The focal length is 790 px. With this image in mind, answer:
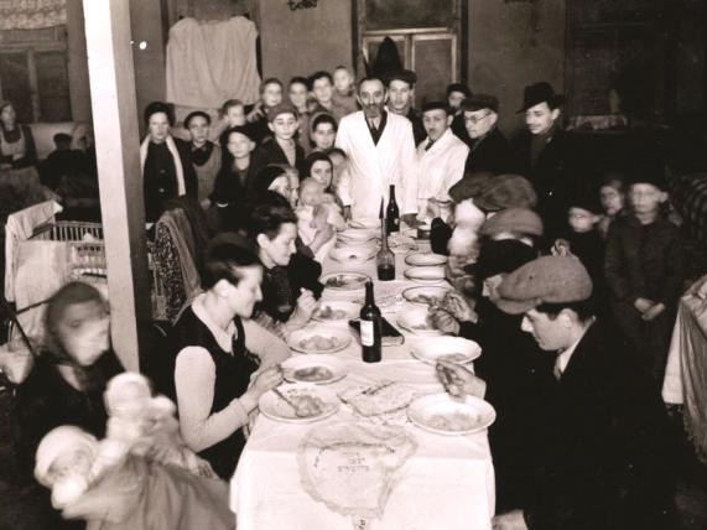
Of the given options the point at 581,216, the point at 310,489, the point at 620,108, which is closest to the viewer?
the point at 310,489

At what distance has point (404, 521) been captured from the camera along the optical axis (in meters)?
2.36

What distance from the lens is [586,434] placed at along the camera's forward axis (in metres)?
2.33

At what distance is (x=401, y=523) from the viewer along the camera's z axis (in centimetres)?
237

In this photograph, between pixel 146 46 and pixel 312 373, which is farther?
pixel 146 46

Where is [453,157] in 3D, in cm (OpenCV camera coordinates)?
(79, -84, 617)

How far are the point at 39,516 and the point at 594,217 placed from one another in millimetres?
3473

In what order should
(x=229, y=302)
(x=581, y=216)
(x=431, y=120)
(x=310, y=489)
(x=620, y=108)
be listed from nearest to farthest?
(x=310, y=489), (x=229, y=302), (x=581, y=216), (x=431, y=120), (x=620, y=108)

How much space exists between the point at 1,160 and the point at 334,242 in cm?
697

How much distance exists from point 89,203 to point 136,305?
218 cm

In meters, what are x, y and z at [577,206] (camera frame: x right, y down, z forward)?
(1.36, -0.36, 4.75)

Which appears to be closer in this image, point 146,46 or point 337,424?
point 337,424

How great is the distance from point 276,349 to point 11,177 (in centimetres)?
752

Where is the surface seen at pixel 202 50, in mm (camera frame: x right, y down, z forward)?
(-2008, -2857, 10511)

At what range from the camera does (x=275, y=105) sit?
7.22m

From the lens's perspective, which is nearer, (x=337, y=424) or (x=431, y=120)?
(x=337, y=424)

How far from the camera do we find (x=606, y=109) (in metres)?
10.3

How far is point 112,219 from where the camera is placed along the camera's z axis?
3.47m

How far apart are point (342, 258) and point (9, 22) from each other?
28.8 ft

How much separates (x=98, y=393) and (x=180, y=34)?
8.74 meters

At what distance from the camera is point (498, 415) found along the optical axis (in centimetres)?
319

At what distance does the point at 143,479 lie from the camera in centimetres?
234

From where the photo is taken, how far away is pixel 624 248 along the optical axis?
4490 mm
